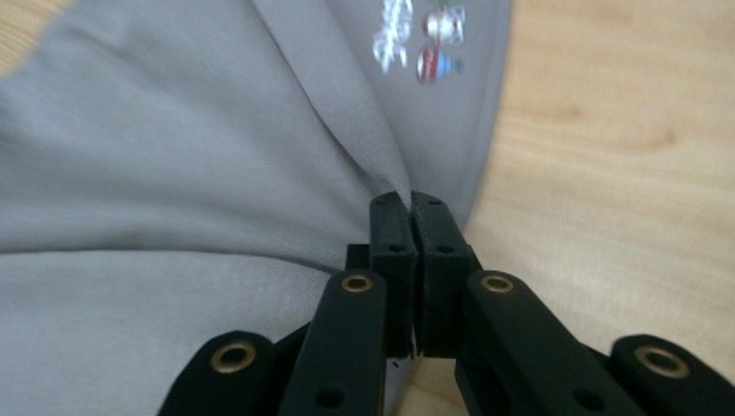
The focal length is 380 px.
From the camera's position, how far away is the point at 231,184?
13.5cm

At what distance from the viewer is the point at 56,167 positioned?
15.3 cm

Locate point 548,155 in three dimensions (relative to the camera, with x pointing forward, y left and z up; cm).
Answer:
(13.7, -6.7, 2.0)

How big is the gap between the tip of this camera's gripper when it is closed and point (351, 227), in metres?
0.02

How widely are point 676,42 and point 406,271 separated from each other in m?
0.16

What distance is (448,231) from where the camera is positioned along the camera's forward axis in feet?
0.28

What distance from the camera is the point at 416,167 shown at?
13.4 centimetres

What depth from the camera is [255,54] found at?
168 millimetres

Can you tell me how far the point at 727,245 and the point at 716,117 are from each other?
2.05 inches

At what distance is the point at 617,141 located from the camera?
0.14 meters

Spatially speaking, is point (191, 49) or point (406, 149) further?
point (191, 49)

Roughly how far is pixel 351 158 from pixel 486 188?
0.05 m

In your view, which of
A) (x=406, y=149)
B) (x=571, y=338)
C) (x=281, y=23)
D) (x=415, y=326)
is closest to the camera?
(x=571, y=338)

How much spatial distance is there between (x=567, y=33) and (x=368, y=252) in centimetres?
14.0

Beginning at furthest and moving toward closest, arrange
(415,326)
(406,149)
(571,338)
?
(406,149)
(415,326)
(571,338)

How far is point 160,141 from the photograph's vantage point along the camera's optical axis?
15.4 centimetres

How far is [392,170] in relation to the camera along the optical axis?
12.2 centimetres

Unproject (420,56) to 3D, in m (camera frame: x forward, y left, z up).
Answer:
(0.159, -0.023, 0.065)

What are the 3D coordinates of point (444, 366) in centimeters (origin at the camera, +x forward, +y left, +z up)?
(11.1, -2.3, -4.7)

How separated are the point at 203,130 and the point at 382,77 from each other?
7.7 cm

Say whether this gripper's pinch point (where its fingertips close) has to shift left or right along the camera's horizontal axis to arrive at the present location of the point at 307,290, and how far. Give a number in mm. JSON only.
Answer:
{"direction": "left", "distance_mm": 26}

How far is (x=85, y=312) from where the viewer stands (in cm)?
11.5

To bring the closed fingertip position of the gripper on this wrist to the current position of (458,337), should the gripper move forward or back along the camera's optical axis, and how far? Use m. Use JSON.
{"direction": "back", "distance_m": 0.034}

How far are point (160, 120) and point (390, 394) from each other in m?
0.14

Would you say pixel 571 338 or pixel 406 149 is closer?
pixel 571 338

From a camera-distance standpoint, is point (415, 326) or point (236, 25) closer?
point (415, 326)

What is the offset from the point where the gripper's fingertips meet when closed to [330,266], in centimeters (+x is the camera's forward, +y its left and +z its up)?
(0.4, 2.0, -0.9)
